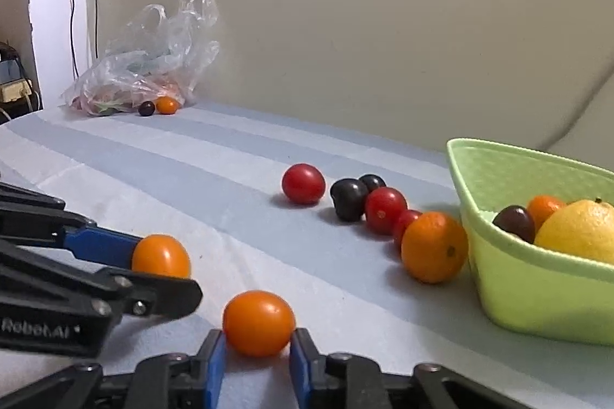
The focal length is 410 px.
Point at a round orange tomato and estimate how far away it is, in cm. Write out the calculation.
Pixel: (259, 323)
Edges: (243, 356), (270, 292)
Apparent size = sqrt((270 - 243)^2 + (356 - 292)^2) = 69 px
Real size ≈ 2.7 cm
Distance from the camera = focal length * real size / apparent size = 410 * 2.7 / 69 = 16.0 cm
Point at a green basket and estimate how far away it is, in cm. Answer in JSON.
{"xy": [553, 292], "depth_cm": 14.1}
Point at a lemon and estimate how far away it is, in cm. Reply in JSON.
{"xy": [588, 235], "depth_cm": 14.4}
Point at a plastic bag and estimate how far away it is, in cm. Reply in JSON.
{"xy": [150, 58], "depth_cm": 57.9}
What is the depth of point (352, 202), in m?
0.261
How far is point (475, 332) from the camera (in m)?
0.174
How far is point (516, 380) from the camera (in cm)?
14.5
